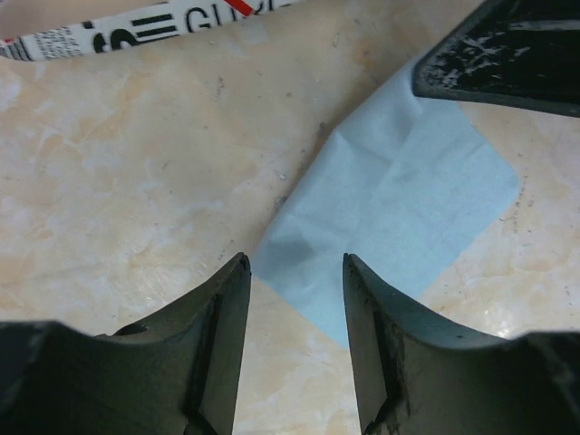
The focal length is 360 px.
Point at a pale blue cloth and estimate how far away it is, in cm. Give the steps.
Pixel: (405, 183)
Edge pixels: (289, 302), (469, 119)
Size in the image = sqrt((469 - 289)^2 + (302 - 119)^2) = 257 px
Real size ≈ 13.6 cm
Depth = focal length * real size / size in the image = 360 * 13.6 / 257 = 19.1 cm
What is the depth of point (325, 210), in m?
0.184
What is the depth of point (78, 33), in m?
0.117
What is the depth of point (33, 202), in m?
0.175
